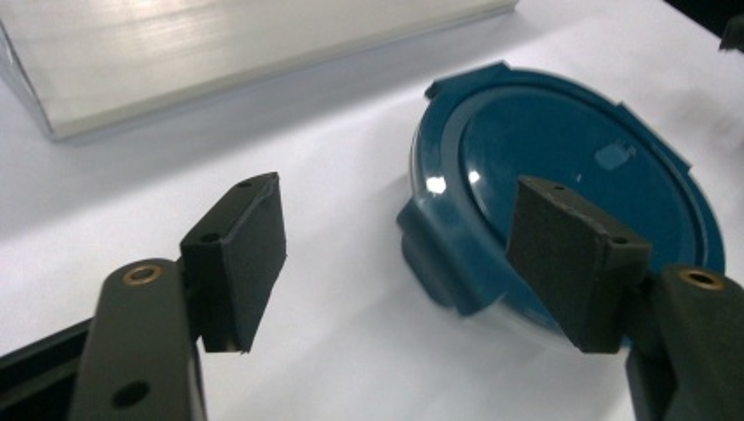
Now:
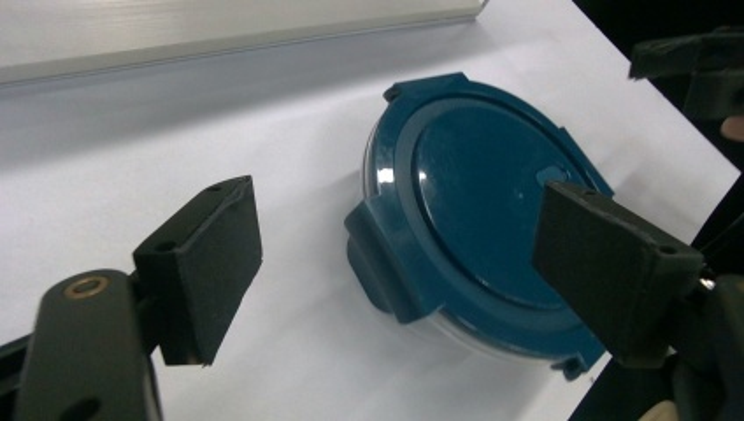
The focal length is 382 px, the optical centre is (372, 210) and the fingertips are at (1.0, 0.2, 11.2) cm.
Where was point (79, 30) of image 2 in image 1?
[148, 75]
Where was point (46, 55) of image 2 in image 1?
[123, 99]
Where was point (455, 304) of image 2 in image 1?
[517, 293]
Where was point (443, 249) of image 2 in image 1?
[498, 239]
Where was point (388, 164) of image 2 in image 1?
[434, 160]
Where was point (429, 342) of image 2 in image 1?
[497, 338]
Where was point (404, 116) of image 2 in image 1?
[446, 112]
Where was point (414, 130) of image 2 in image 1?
[458, 124]
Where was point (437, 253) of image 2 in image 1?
[493, 243]
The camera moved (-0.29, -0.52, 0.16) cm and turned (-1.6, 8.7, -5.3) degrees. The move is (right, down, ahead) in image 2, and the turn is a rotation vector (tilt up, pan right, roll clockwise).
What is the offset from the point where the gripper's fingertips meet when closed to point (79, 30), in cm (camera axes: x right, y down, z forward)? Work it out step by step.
In image 1: (148, 75)
Lens distortion: small
Without the rotation = (148, 75) rotated by (1.6, -8.7, 5.3) degrees = (75, 22)
Parallax in y = 22 - 30 = -8 px, too small to triangulate
Depth: about 19.4 cm
Right of the camera: about -15.0 cm
Down from the camera: about -9.3 cm
Offset = (right, down, depth) - fingertips = (-15.0, -9.3, 19.4) - (1.0, 0.2, 11.2) = (-16.0, -9.5, 8.2) cm
Between the fingers? no
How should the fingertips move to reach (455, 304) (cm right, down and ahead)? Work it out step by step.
In image 1: (517, 293)
Lens distortion: small
Without the rotation = (517, 293) rotated by (1.6, -8.7, 5.3) degrees = (446, 288)
Parallax in y = 288 - 304 = -16 px
Pixels from centre = 288 - 210 = 78 px
Depth = (focal length * move down - pixels from centre * move ahead) / parallax = (382 * (-0.52) - 78 * 0.16) / (-16) = (-198.64 - 12.48) / (-16) = -211.12 / (-16) = 13.2 cm
Right of the camera = (x - centre x) * depth / focal length = (455 - 372) * 13.2 / 382 = 2.9 cm
Down from the camera = (y - centre y) * depth / focal length = (304 - 210) * 13.2 / 382 = 3.2 cm
Offset = (right, down, depth) - fingertips = (2.9, 3.2, 13.2) - (1.0, 0.2, 11.2) = (1.9, 3.0, 2.0) cm
Between the fingers? no
